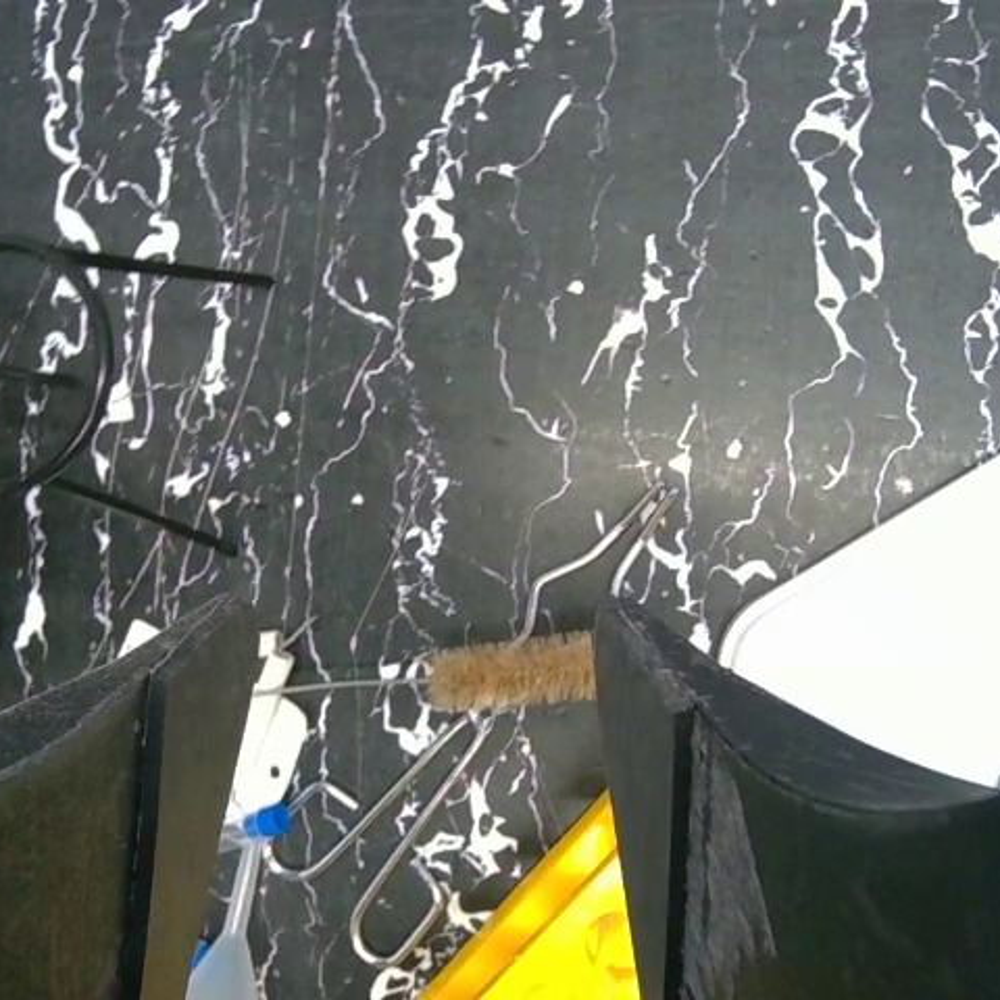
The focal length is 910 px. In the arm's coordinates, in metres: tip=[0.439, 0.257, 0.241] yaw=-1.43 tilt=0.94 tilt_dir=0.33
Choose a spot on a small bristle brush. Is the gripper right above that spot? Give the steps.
Small bristle brush: at (513, 673)
Where the gripper would land: (575, 575)
Gap right in the image ≈ -0.022 m
Gap up in the image ≈ -0.037 m
Image right, in the arm's axes = (cos(yaw), sin(yaw)) = (cos(-1.43), sin(-1.43)) = (0.140, -0.990)
Image up, in the arm's axes = (-sin(yaw), cos(yaw)) = (0.990, 0.140)
Move = gap right × image right + gap up × image up = -0.022 × (0.140, -0.990) + (-0.037) × (0.990, 0.140) = (-0.040, 0.017) m
New position = tip + move = (0.439, 0.257) + (-0.040, 0.017) = (0.399, 0.274) m
Length of the move = √((-0.040)² + 0.017²) = 0.043 m
Lined up (within 0.02 m)? 0.043 ≥ 0.02, so no
